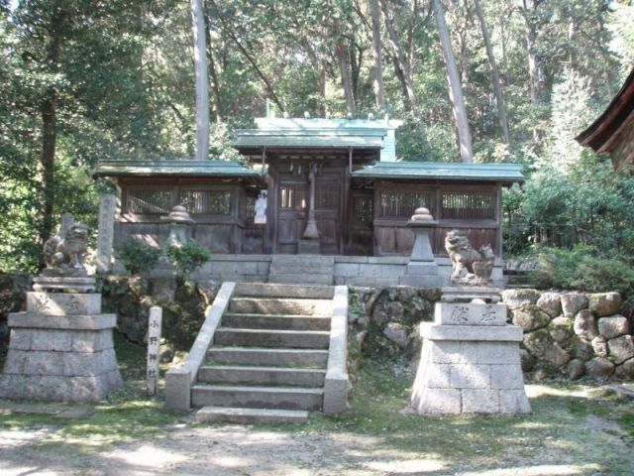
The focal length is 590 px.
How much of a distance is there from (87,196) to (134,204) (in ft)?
3.66

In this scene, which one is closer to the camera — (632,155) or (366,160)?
(632,155)

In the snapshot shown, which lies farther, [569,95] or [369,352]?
[569,95]

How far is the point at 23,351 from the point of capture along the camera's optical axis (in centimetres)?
838

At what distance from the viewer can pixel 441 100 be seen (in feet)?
92.7

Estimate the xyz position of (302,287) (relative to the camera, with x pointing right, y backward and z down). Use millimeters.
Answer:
(-258, -10625, 882)

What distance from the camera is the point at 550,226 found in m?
17.1

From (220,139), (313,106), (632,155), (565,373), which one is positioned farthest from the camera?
(313,106)

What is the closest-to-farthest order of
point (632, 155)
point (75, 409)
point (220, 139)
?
point (632, 155), point (75, 409), point (220, 139)

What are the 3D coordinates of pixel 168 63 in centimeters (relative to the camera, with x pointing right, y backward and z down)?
(-621, -2477, -729)

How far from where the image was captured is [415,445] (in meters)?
6.46

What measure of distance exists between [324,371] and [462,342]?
6.33ft

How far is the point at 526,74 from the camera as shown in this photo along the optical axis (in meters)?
31.8

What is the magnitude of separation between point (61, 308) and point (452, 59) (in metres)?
16.3

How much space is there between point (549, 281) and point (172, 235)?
7.83m

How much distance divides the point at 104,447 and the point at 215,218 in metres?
8.51

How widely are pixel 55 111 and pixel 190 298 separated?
5439mm

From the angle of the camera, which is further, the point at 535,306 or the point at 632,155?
the point at 535,306

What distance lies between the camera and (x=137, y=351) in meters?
10.7

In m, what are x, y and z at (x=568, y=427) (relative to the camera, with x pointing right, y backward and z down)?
(3.03, -7.12, 2.29)

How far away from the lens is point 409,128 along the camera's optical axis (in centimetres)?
2516

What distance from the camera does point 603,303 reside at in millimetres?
10477

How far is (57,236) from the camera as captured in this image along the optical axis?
8.97 metres
